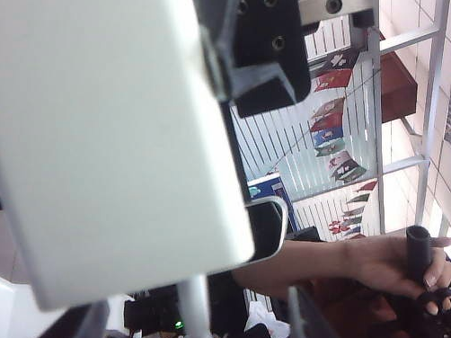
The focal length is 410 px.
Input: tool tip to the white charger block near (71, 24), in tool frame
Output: The end effector reaches the white charger block near (71, 24) with its fingertips after moving 2.2 cm to the left, 5.9 cm up and 1.2 cm forward.
